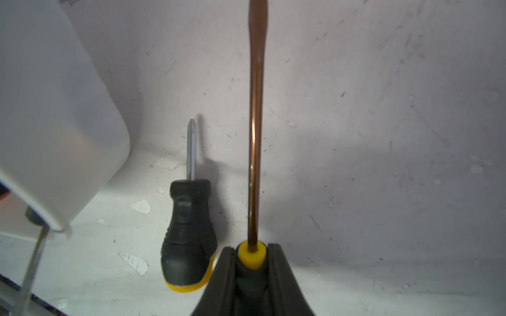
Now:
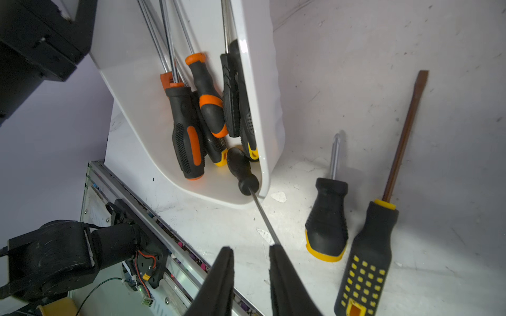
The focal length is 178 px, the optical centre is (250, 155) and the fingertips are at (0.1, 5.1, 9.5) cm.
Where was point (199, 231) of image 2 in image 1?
[44, 272]
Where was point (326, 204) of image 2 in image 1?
[181, 217]
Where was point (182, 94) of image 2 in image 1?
out of view
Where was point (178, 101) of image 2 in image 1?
out of view
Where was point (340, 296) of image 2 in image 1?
out of view
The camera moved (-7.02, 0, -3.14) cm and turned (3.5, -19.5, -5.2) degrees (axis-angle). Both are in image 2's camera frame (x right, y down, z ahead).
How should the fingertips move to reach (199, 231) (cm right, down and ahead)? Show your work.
Same point in image 1: (44, 272)
Lens distortion: small
Without the rotation = (44, 272) rotated by (-3.5, 19.5, 5.2) degrees = (138, 242)
Parallax in x = 138 − 199 = -61 px
Pixels from centre = 138 − 250 = -112 px
Depth = (focal length × move right − pixels from centre × move ahead) ÷ parallax = (178 × (-7.02) − (-112) × (-3.14)) ÷ (-61) = (-1249.56 − 351.68) ÷ (-61) = -1601.24 ÷ (-61) = 26.2 cm
Right of the camera ≈ -7.4 cm
Down from the camera ≈ 10.5 cm
Offset = (right, down, depth) − fingertips = (-7.4, 10.5, 26.2) − (0.1, 5.1, 9.5) = (-7.5, 5.4, 16.7) cm
Is that point where the fingertips would close? no
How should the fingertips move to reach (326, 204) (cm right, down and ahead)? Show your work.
Same point in image 1: (181, 217)
Lens distortion: small
Without the rotation = (181, 217) rotated by (-3.5, 19.5, 5.2) degrees = (239, 221)
Parallax in x = 239 − 326 = -87 px
Pixels from centre = 239 − 250 = -11 px
Depth = (focal length × move right − pixels from centre × move ahead) ÷ parallax = (178 × (-7.02) − (-11) × (-3.14)) ÷ (-87) = (-1249.56 − 34.54) ÷ (-87) = -1284.1 ÷ (-87) = 14.8 cm
Right of the camera ≈ 6.3 cm
Down from the camera ≈ 3.8 cm
Offset = (right, down, depth) − fingertips = (6.3, 3.8, 14.8) − (0.1, 5.1, 9.5) = (6.2, -1.3, 5.3) cm
Is that point where the fingertips would close? no
